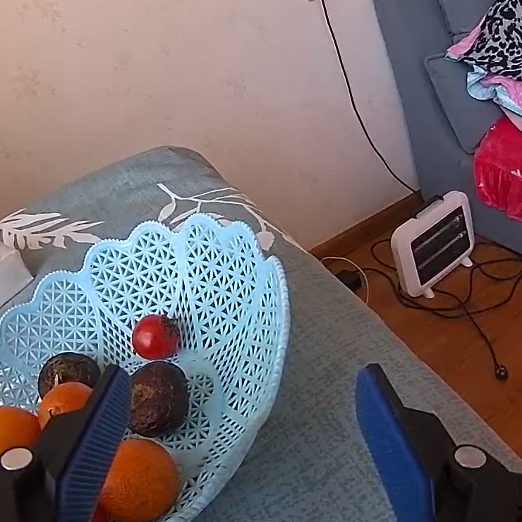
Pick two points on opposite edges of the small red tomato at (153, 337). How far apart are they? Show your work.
Real size ≈ 2.8 cm
Edges: (132, 337), (180, 337)
Apparent size = 180 - 132 = 48 px
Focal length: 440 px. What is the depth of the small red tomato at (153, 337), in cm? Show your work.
Distance from the camera = focal length * real size / apparent size = 440 * 2.8 / 48 = 25.7 cm
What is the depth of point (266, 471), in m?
0.165
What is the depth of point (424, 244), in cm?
117.7
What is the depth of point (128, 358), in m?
0.266
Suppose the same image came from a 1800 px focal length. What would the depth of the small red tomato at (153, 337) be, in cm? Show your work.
Distance from the camera = focal length * real size / apparent size = 1800 * 2.8 / 48 = 105.0 cm
